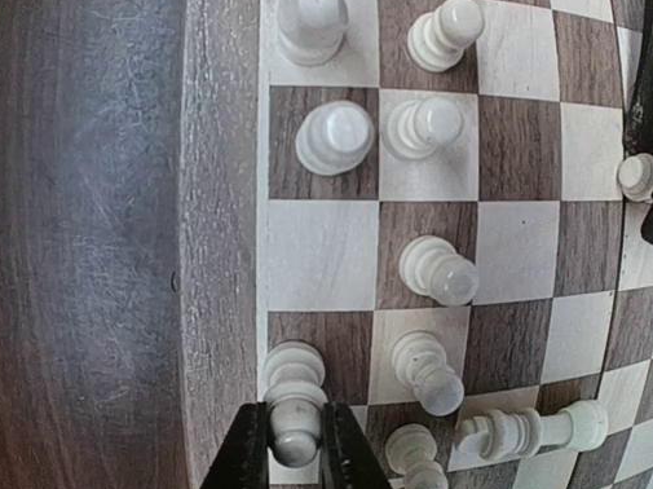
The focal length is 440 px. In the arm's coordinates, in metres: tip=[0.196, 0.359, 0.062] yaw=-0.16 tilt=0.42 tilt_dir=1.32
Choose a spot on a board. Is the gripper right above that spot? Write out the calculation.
Board: at (581, 313)
Where the gripper would land: (294, 425)
Gap right in the image ~ 0.096 m
Gap up in the image ~ 0.012 m
Image right, in the arm's axes = (cos(yaw), sin(yaw)) = (cos(-0.16), sin(-0.16)) = (0.987, -0.159)
Image up, in the arm's axes = (-sin(yaw), cos(yaw)) = (0.159, 0.987)
Move = gap right * image right + gap up * image up = 0.096 * (0.987, -0.159) + 0.012 * (0.159, 0.987) = (0.097, -0.003) m
Goal = tip + move = (0.196, 0.359) + (0.097, -0.003) = (0.293, 0.356) m
Length of the move = sqrt(0.097**2 + (-0.003)**2) = 0.097 m
Lined up (within 0.02 m)? 0.097 >= 0.02, so no
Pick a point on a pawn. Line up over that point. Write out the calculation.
Pawn: at (440, 38)
Where the gripper would land: (294, 425)
Gap right in the image ~ 0.037 m
Gap up in the image ~ 0.090 m
Image right, in the arm's axes = (cos(yaw), sin(yaw)) = (cos(-0.16), sin(-0.16)) = (0.987, -0.159)
Image up, in the arm's axes = (-sin(yaw), cos(yaw)) = (0.159, 0.987)
Move = gap right * image right + gap up * image up = 0.037 * (0.987, -0.159) + 0.090 * (0.159, 0.987) = (0.051, 0.083) m
Goal = tip + move = (0.196, 0.359) + (0.051, 0.083) = (0.247, 0.442) m
Length of the move = sqrt(0.051**2 + 0.083**2) = 0.097 m
Lined up already (within 0.02 m)? 0.097 >= 0.02, so no
